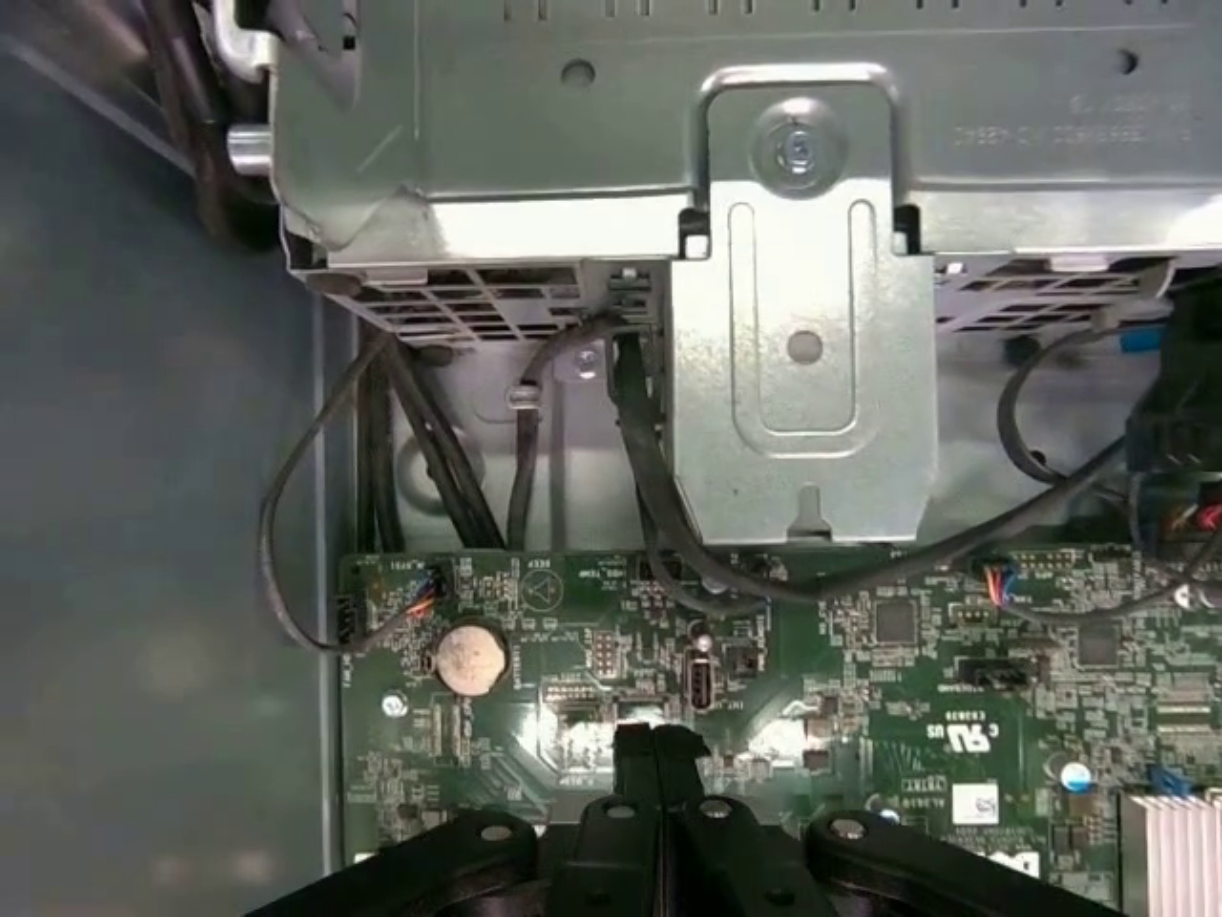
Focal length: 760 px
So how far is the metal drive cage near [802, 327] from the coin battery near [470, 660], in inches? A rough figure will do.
5 in.

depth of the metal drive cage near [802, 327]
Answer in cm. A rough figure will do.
14 cm.

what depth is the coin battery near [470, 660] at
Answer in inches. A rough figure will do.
8 in.

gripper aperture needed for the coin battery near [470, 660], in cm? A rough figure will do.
2 cm.

